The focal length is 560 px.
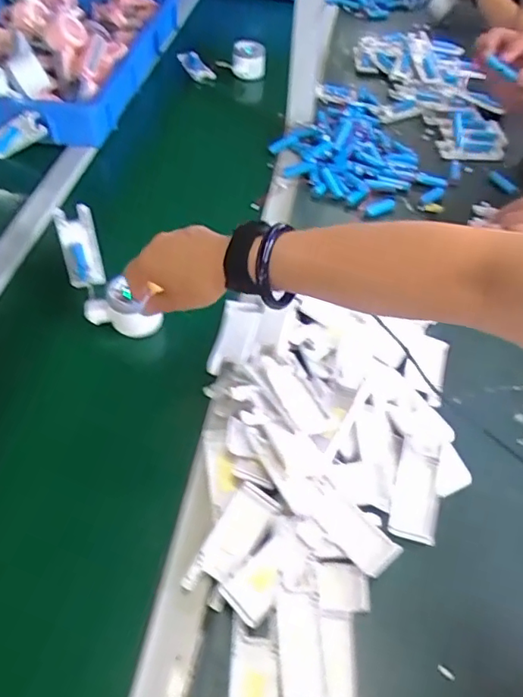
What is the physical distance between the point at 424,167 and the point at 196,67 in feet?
1.702

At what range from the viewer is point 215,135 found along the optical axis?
0.908 m

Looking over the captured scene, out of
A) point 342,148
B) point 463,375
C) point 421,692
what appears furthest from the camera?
point 342,148

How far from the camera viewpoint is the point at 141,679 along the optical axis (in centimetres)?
43.3

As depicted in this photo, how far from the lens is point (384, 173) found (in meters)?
0.870

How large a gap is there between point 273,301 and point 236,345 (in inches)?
7.13

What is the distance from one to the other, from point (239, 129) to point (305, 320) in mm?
425

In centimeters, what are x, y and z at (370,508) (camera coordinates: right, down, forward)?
(10.4, 15.3, 53.2)

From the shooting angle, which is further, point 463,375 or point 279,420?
point 463,375

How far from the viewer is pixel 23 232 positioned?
0.783 meters

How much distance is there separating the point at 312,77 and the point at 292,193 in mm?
270

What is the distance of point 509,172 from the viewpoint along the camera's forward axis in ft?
3.001

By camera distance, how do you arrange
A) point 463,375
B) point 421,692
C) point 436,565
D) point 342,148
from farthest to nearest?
point 342,148 > point 463,375 > point 436,565 > point 421,692

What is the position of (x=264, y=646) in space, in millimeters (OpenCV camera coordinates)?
(3, 245, 456)

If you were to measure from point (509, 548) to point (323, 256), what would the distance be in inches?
13.36

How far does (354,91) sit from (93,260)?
58.7 centimetres

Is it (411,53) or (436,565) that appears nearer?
(436,565)

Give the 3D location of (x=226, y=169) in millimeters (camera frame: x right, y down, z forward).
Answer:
(-58, -297, 919)

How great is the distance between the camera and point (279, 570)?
475 millimetres

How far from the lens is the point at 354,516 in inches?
20.13

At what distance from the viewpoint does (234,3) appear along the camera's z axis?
145.5cm

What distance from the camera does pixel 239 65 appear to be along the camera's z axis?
3.507 feet

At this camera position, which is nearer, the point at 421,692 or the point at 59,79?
the point at 421,692
